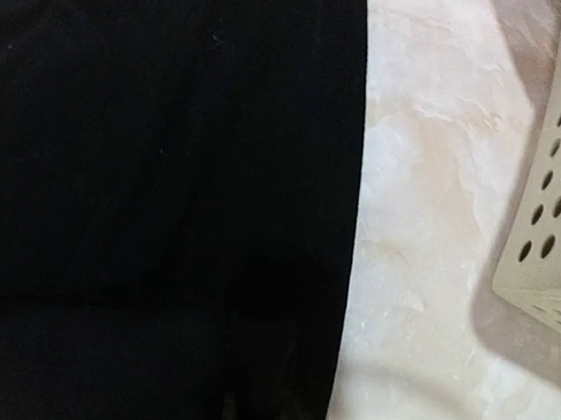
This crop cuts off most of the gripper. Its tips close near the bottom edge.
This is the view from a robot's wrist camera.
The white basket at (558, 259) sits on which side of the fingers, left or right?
Right.
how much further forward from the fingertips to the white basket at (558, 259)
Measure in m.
Approximately 0.014 m.
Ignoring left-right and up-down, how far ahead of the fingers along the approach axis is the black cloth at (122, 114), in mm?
Approximately 96 mm.
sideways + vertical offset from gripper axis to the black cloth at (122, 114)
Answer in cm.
5.5 cm to the left, 5.7 cm up.
